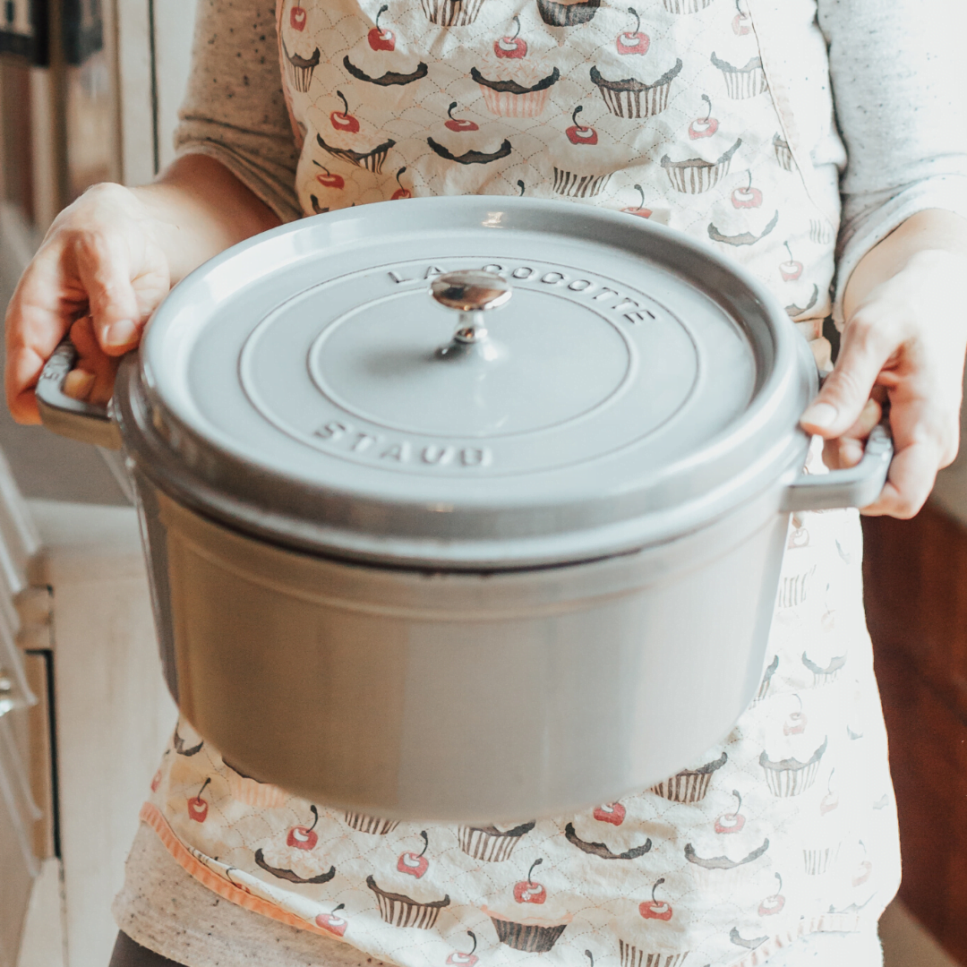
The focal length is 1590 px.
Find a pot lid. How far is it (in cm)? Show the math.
Location: (466, 385)
Endpoints: (118, 395), (809, 380)
Apparent size = sqrt((809 - 118)**2 + (395 - 380)**2) = 691 px
Physical size ~ 28.0 cm
Distance = focal length * physical size / apparent size = 1590 * 28.0 / 691 = 64.4 cm
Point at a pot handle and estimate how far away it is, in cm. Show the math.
Location: (72, 408)
Endpoints: (46, 363), (106, 449)
Apparent size = sqrt((106 - 46)**2 + (449 - 363)**2) = 105 px
Physical size ~ 4.5 cm
Distance = focal length * physical size / apparent size = 1590 * 4.5 / 105 = 68.1 cm
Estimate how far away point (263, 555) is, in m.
0.595
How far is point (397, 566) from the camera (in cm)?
57.8
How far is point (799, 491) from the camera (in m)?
0.643
